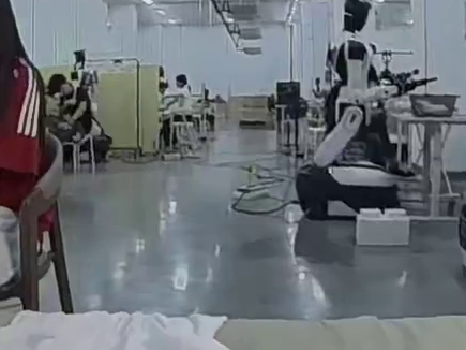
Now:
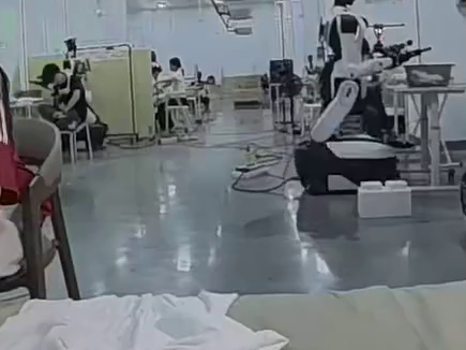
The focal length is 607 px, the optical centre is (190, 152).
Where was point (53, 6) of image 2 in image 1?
[64, 17]
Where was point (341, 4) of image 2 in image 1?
[350, 30]
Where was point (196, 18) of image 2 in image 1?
[206, 36]
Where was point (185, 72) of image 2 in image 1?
[192, 89]
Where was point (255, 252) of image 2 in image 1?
[251, 274]
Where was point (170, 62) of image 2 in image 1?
[177, 79]
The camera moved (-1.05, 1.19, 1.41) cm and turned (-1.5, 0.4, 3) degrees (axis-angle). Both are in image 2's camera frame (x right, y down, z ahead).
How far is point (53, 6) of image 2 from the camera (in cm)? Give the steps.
Match in image 1: (64, 17)
Lens distortion: too large to triangulate
Depth ≈ 744.7 cm
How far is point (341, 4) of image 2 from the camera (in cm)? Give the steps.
Match in image 1: (350, 30)
Lens distortion: too large to triangulate
Depth ≈ 412.6 cm
